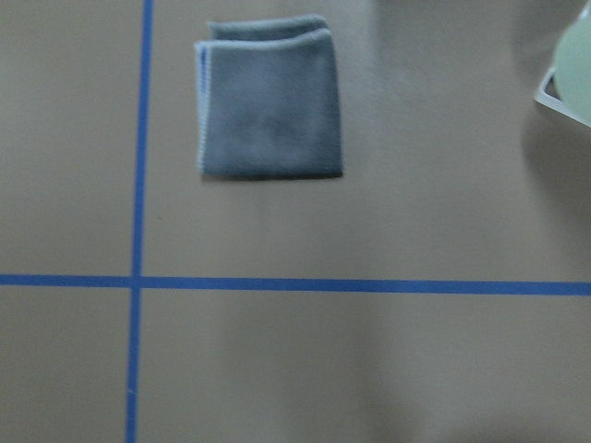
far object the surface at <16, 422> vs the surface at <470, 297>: surface at <16, 422>
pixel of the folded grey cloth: <268, 98>
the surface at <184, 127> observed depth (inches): 16.3
